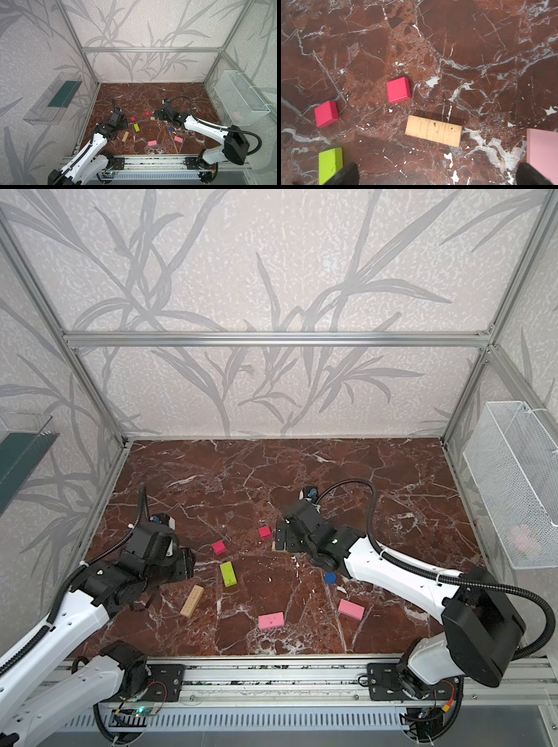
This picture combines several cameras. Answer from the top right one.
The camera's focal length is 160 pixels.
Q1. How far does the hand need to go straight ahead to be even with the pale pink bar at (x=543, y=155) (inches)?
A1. 2.4 inches

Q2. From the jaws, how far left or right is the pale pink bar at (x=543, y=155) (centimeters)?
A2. 12.1 centimeters to the right

